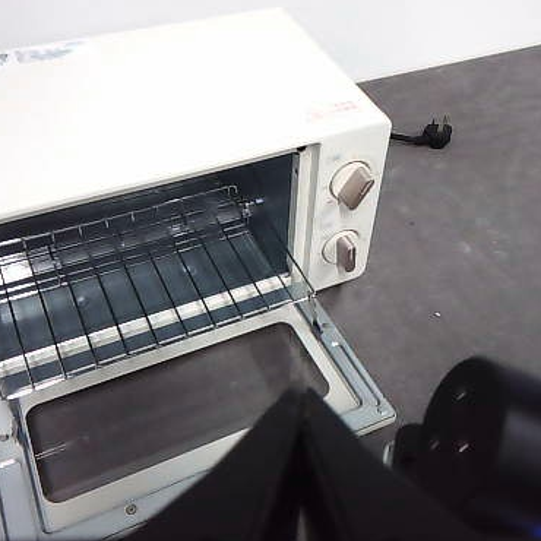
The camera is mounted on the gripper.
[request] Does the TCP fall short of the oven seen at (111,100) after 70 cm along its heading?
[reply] No
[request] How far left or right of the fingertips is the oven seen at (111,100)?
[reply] 14.5 cm left
